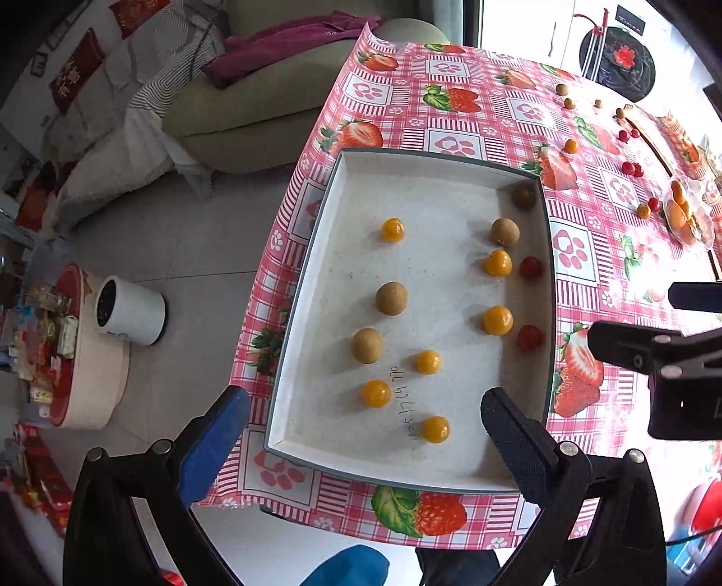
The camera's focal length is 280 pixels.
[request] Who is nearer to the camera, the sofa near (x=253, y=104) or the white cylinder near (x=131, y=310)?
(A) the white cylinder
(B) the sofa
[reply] (B) the sofa
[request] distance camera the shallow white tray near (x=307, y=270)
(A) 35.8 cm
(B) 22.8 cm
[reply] (B) 22.8 cm
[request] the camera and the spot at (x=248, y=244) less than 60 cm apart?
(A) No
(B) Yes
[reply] (A) No
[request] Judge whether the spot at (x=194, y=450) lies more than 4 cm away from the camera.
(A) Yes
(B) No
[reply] (A) Yes
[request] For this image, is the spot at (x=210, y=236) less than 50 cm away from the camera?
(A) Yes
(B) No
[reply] (B) No
